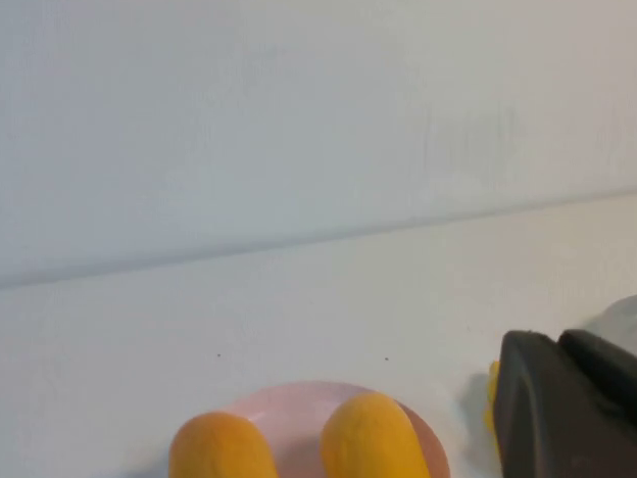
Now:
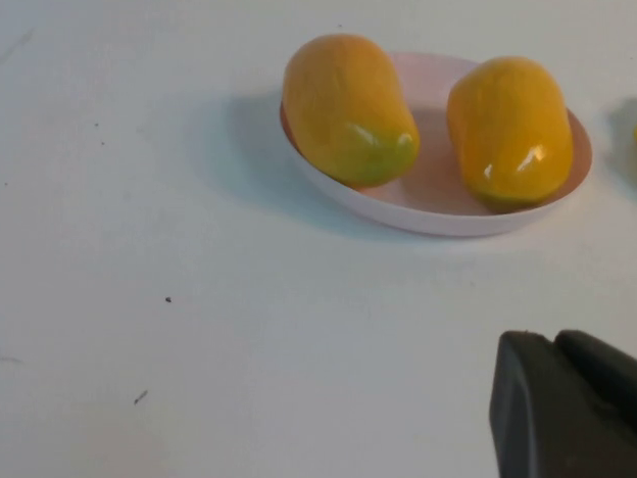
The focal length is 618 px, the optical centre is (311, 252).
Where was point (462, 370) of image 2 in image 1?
out of view
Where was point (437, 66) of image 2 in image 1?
[307, 394]
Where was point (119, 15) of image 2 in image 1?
[11, 403]
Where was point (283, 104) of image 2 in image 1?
out of view
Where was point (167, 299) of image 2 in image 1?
out of view
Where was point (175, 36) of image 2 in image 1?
[66, 414]
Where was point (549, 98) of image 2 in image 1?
[398, 442]
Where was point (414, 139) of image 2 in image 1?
out of view
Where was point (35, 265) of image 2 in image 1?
out of view
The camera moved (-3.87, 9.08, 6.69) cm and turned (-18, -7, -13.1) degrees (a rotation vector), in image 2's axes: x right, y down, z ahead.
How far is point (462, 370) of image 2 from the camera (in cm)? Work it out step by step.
Match in image 1: out of view, so can't triangulate
Estimated depth ≈ 26.5 cm
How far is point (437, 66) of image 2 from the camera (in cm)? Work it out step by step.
Match in image 1: (307, 394)
Lens distortion: small
Corrected for the turn = (307, 394) rotated by (18, 7, 13.1) degrees = (372, 203)
Parallax in y = 203 − 66 = 137 px
Pixels from centre = 203 − 252 = -49 px
Depth = (focal length × move down − pixels from centre × move ahead) ÷ parallax = (618 × 9.08 − (-49) × 6.69) ÷ 137 = (5611.44 − (-327.81)) ÷ 137 = 5939.25 ÷ 137 = 43.4 cm
